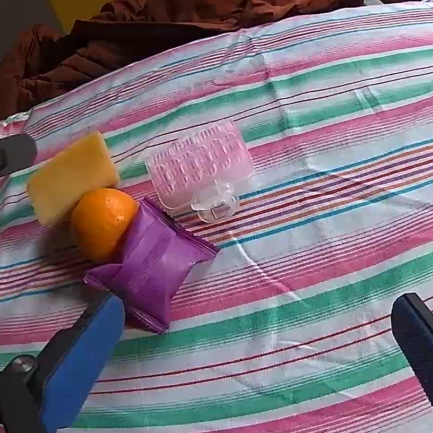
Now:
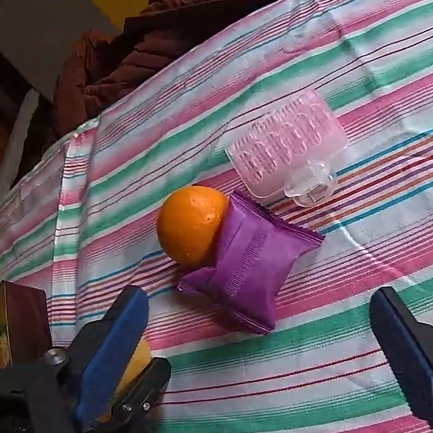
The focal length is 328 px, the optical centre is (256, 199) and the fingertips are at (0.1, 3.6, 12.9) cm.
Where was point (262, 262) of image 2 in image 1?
[163, 266]
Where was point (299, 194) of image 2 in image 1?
[203, 209]
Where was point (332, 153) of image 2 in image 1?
[238, 178]
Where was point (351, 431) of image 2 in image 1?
[238, 428]
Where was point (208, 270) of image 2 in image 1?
[114, 266]
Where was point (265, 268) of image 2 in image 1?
[165, 272]
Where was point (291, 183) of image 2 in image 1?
[197, 199]
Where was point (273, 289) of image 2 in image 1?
[170, 292]
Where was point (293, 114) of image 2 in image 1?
[209, 139]
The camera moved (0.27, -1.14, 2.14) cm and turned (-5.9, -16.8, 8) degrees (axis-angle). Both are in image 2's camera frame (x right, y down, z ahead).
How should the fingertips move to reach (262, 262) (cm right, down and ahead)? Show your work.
Match in image 1: (163, 266)
Lens distortion: small
With the camera's turn undone = (163, 266) rotated by (5.9, 16.8, -8) degrees = (269, 235)
Disparity in y = 235 - 262 = -27 px
Pixels from centre = 235 - 199 = 36 px
Depth = (focal length · move down - pixels from centre · move ahead) / disparity = (328 · (-1.14) - 36 · 2.14) / (-27) = (-373.92 - 77.04) / (-27) = -450.96 / (-27) = 16.7 cm
Right of the camera = (x - centre x) · depth / focal length = (262 - 256) · 16.7 / 328 = 0.3 cm
Down from the camera = (y - centre y) · depth / focal length = (262 - 199) · 16.7 / 328 = 3.2 cm
From the fingertips = (right, down, depth) - fingertips = (0.3, 3.2, 16.7) - (0.1, 3.6, 12.9) = (0.2, -0.4, 3.8) cm
Is that point where the fingertips would close? no
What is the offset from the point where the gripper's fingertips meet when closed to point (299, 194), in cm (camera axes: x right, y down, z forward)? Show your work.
Match in image 1: (203, 209)
Lens distortion: small
With the camera's turn undone = (203, 209) rotated by (5.9, 16.8, -8) degrees = (299, 176)
Disparity in y = 176 - 194 = -18 px
Pixels from centre = 176 - 199 = -23 px
Depth = (focal length · move down - pixels from centre · move ahead) / disparity = (328 · (-1.14) - (-23) · 2.14) / (-18) = (-373.92 - (-49.22)) / (-18) = -324.7 / (-18) = 18.0 cm
Right of the camera = (x - centre x) · depth / focal length = (299 - 256) · 18.0 / 328 = 2.4 cm
Down from the camera = (y - centre y) · depth / focal length = (194 - 199) · 18.0 / 328 = -0.3 cm
From the fingertips = (right, down, depth) - fingertips = (2.4, -0.3, 18.0) - (0.1, 3.6, 12.9) = (2.3, -3.9, 5.1) cm
Is that point where the fingertips would close? no
